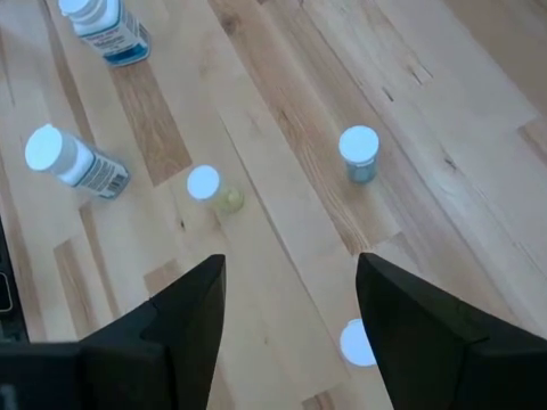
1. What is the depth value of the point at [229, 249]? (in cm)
32.8
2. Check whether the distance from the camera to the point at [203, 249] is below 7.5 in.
No.
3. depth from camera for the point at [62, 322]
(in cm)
35.5
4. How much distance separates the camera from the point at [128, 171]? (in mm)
373
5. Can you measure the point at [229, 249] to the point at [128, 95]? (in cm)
21.0
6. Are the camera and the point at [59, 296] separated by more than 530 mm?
No.
